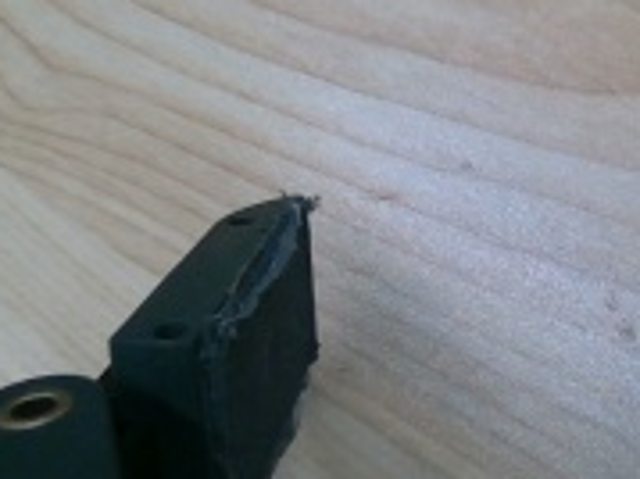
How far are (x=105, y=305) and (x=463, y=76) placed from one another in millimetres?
68

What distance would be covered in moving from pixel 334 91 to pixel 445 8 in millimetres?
26

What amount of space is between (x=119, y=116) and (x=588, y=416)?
9.2cm

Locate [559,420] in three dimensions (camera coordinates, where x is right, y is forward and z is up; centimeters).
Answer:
(3.2, 10.2, -2.5)

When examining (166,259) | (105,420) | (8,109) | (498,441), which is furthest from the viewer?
(8,109)

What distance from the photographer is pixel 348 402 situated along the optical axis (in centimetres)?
11.0

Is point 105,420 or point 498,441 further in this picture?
point 498,441

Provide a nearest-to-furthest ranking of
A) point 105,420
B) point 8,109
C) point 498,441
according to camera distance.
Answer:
1. point 105,420
2. point 498,441
3. point 8,109

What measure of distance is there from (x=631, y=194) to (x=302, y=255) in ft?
0.18

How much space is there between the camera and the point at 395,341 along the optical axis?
11.2cm

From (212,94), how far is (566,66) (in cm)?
6.1

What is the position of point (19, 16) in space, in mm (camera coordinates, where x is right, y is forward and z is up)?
(-55, 158, 42)

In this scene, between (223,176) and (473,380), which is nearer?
(473,380)

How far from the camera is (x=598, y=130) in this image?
0.12 meters

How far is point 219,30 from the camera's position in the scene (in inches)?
5.79

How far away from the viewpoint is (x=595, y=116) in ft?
0.40

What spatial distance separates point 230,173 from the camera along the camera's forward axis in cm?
13.2

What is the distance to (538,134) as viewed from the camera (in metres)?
0.12

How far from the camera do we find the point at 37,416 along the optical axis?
0.07m

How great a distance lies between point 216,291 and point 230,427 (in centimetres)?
1.3

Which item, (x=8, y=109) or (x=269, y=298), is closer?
(x=269, y=298)

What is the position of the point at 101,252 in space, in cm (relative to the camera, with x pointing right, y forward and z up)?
(-3.3, 12.9, -0.2)

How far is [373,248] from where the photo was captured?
0.393ft
